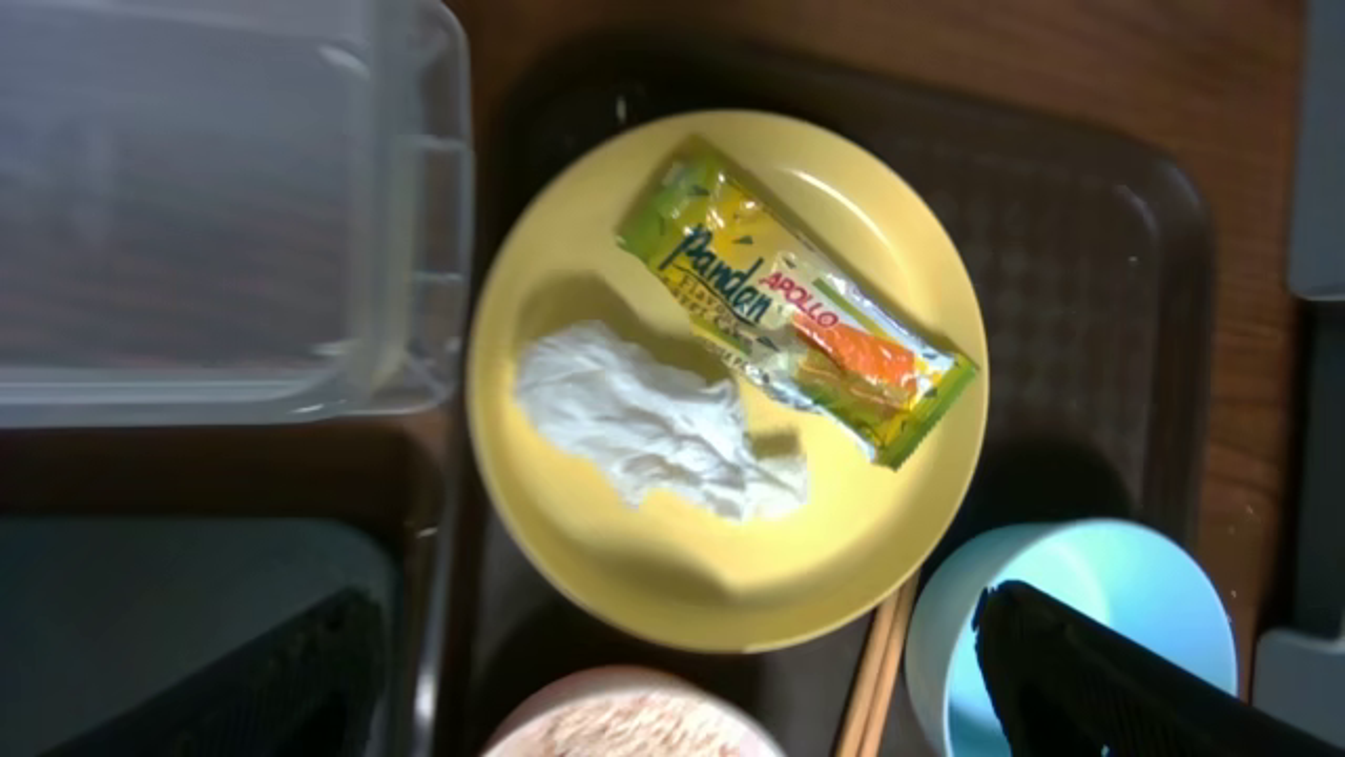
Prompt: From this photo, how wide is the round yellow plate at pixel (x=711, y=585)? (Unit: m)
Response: Approximately 0.185 metres.

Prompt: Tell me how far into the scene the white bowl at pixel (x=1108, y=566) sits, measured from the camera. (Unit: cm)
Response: 26.8 centimetres.

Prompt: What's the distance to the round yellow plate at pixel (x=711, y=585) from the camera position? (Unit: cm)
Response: The round yellow plate at pixel (x=711, y=585) sits about 25.0 centimetres away.

